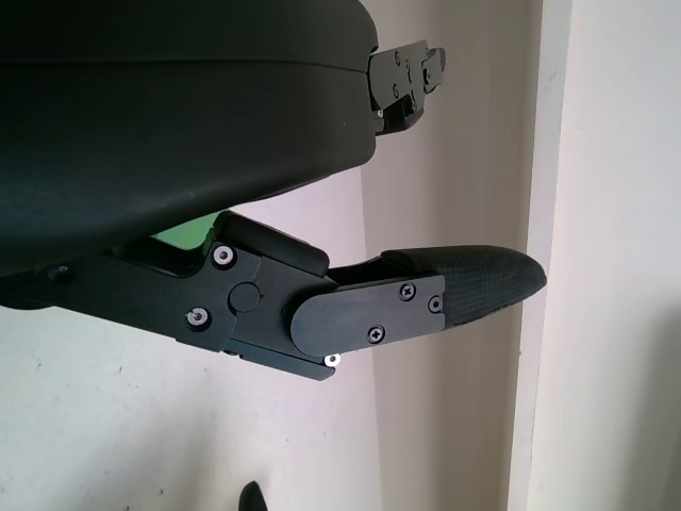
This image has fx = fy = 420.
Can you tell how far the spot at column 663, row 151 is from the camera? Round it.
41 cm
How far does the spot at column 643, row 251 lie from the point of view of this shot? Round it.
44 cm
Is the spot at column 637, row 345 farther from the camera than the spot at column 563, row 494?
no
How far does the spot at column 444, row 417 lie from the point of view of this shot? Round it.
58 cm
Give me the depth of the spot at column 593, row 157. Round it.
43 cm
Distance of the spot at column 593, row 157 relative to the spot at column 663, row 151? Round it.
6 cm
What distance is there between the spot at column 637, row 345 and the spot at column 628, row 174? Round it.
20 cm
